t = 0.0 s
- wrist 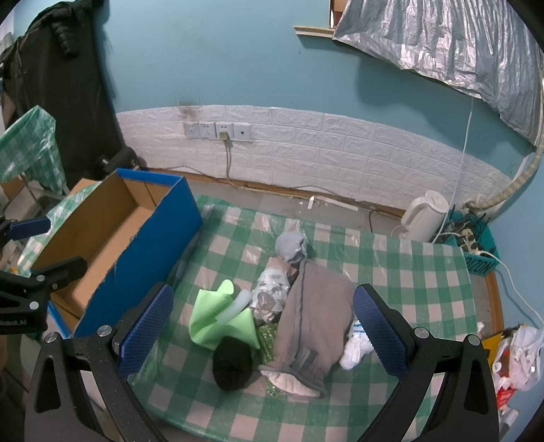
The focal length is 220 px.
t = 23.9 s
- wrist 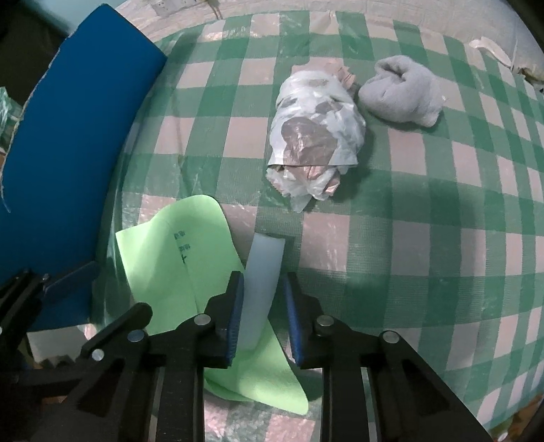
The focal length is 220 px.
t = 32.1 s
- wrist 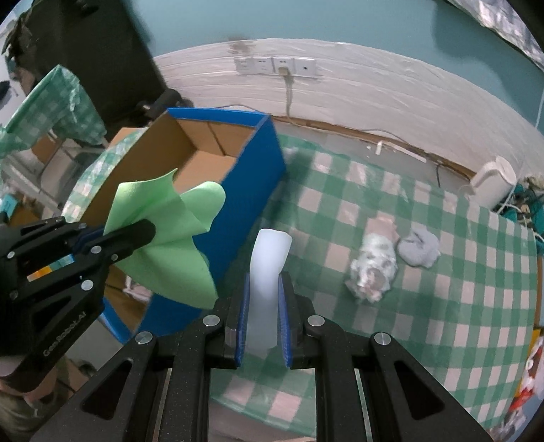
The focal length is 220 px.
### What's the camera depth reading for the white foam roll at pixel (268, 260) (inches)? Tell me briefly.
It's 4.6 inches away.

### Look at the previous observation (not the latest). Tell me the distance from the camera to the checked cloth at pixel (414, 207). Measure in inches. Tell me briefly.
5.0 inches from the camera.

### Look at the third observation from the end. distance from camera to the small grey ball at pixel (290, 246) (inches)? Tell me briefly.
Around 13.2 inches.

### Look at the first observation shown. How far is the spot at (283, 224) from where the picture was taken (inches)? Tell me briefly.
16.4 inches from the camera.

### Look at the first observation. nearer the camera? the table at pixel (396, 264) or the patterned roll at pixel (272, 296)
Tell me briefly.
The patterned roll sits closer.

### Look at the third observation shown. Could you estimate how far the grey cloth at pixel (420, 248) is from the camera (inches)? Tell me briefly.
Estimated at 9.5 inches.

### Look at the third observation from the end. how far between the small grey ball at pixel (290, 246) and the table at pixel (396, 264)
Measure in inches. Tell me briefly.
About 8.7 inches.

